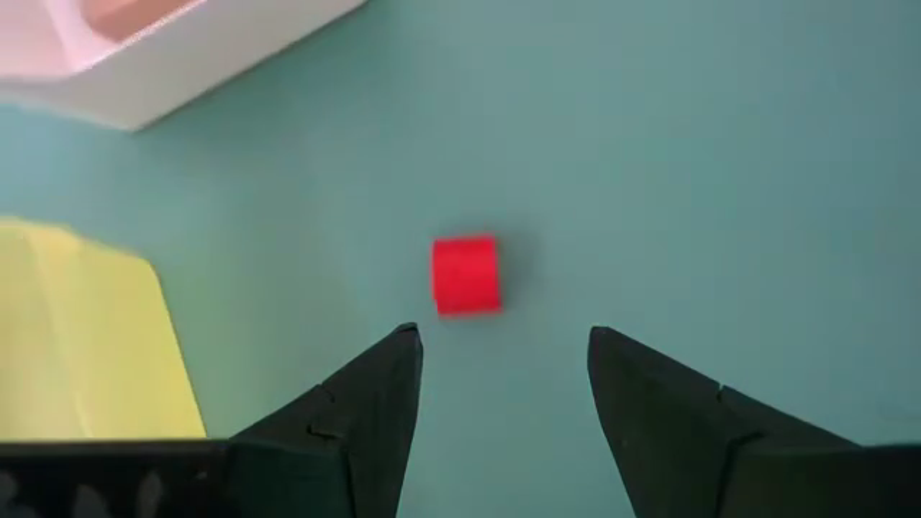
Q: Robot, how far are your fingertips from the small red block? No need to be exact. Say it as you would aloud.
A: four inches
